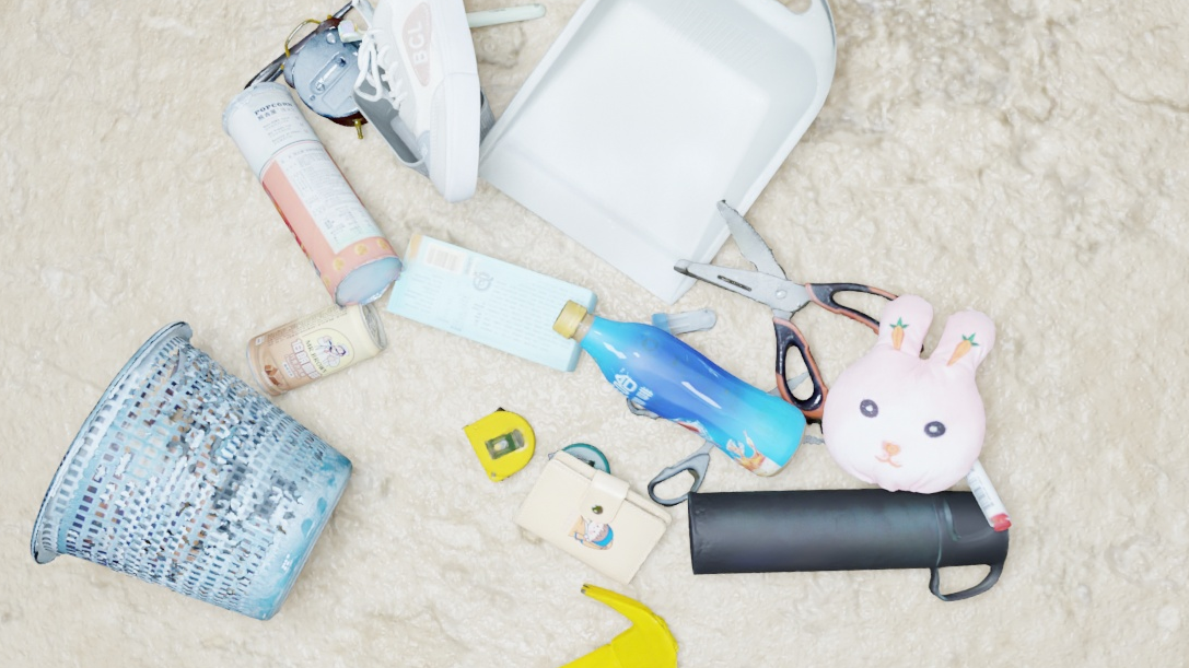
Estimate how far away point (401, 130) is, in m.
0.832
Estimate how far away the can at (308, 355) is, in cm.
90.7
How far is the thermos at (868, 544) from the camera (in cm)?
81.7
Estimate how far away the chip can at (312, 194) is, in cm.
88.8
